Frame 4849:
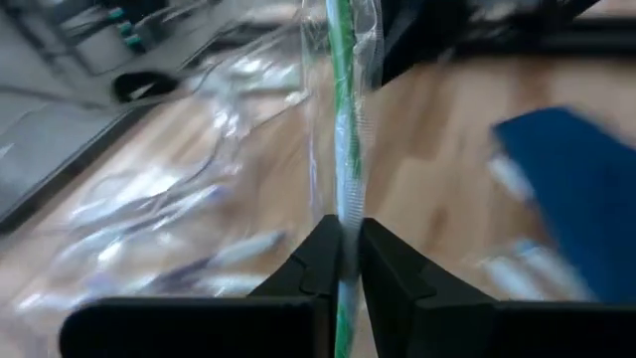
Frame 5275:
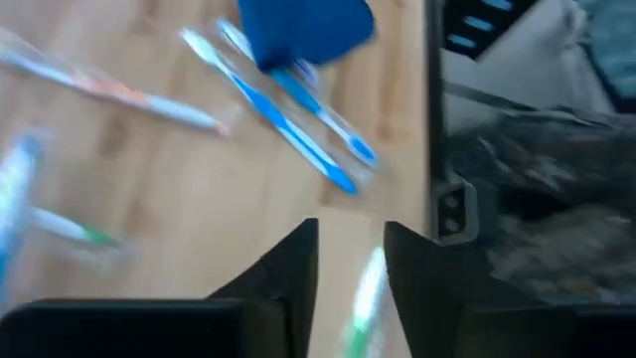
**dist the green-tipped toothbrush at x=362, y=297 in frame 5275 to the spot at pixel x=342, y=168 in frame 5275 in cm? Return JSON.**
{"estimate_cm": 10.4}

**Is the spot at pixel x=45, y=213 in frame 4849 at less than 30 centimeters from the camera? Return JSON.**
{"estimate": false}

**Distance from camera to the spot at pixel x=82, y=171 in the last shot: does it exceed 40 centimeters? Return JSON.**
{"estimate": false}

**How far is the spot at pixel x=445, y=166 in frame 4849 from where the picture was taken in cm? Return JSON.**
{"estimate_cm": 31.7}

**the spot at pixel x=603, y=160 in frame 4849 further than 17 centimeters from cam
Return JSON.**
{"estimate": true}

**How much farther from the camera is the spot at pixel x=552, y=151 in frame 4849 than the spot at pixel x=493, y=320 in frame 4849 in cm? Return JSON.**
{"estimate_cm": 26.0}

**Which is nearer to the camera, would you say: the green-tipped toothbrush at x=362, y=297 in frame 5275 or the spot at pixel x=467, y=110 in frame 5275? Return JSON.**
{"estimate": "green-tipped toothbrush at x=362, y=297 in frame 5275"}

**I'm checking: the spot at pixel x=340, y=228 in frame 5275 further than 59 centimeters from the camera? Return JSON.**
{"estimate": false}

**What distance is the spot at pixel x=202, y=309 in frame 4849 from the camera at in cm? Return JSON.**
{"estimate_cm": 3.5}

